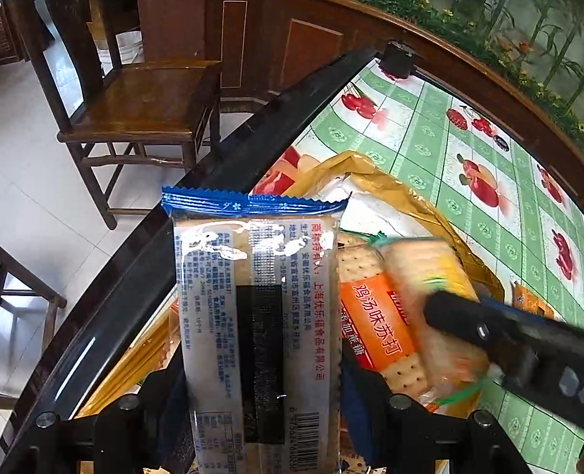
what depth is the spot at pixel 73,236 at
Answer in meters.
0.939 meters
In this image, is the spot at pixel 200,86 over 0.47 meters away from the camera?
yep
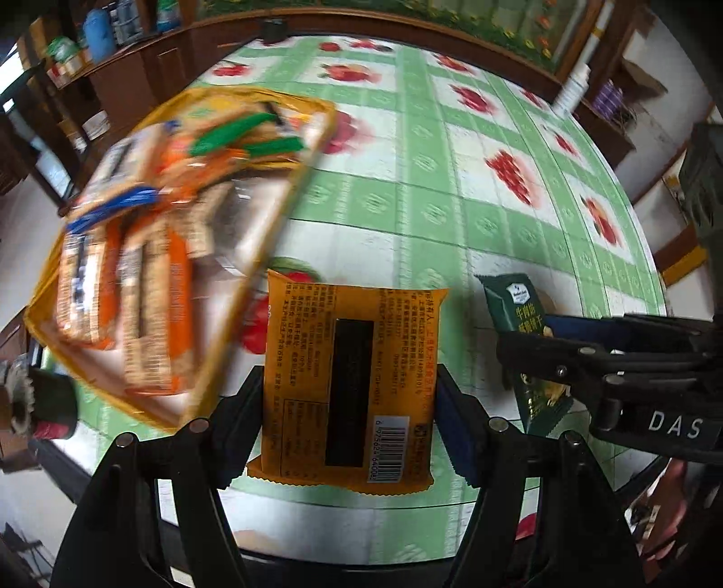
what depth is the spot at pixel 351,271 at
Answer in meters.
0.193 meters
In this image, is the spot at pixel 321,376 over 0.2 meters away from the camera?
nope
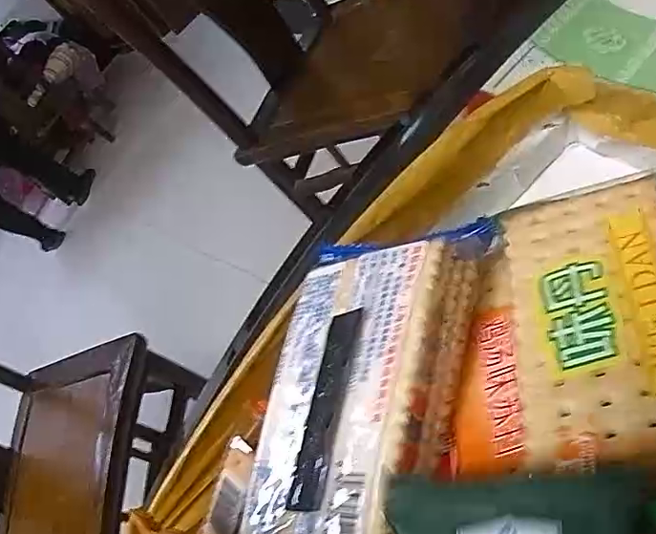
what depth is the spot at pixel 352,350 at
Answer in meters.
0.164 meters
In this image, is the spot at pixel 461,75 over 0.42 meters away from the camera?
nope
